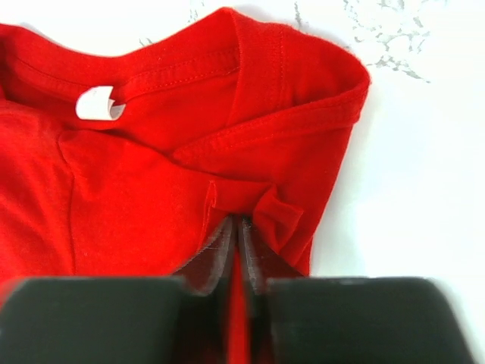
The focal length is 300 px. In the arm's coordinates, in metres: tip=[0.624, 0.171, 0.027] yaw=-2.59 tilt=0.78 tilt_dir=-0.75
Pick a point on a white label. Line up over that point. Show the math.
White label: pixel (95, 102)
Going straight down, the gripper lands at: (238, 223)
Gap right in the picture ~ -0.071 m
Gap up in the picture ~ 0.062 m
Picture right, in the arm's axes = (cos(yaw), sin(yaw)) = (cos(-2.59), sin(-2.59)) = (-0.852, -0.524)
Picture up, in the arm's axes = (-sin(yaw), cos(yaw)) = (0.524, -0.852)
Move = gap right * picture right + gap up * picture up = -0.071 * (-0.852, -0.524) + 0.062 * (0.524, -0.852) = (0.093, -0.016) m
New position = tip + move = (0.624, 0.171) + (0.093, -0.016) = (0.717, 0.155) m
Distance to move = sqrt(0.093**2 + (-0.016)**2) = 0.094 m
Lined up before the move (within 0.02 m)? 0.094 >= 0.02, so no
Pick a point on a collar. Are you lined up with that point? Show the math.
Collar: pixel (190, 64)
Going straight down, the gripper lands at: (238, 223)
Gap right in the picture ~ -0.021 m
Gap up in the picture ~ 0.078 m
Picture right, in the arm's axes = (cos(yaw), sin(yaw)) = (cos(-2.59), sin(-2.59)) = (-0.852, -0.524)
Picture up, in the arm's axes = (-sin(yaw), cos(yaw)) = (0.524, -0.852)
Move = gap right * picture right + gap up * picture up = -0.021 * (-0.852, -0.524) + 0.078 * (0.524, -0.852) = (0.059, -0.055) m
New position = tip + move = (0.624, 0.171) + (0.059, -0.055) = (0.683, 0.116) m
Distance to move = sqrt(0.059**2 + (-0.055)**2) = 0.081 m
Lined up (within 0.02 m)? 0.081 >= 0.02, so no
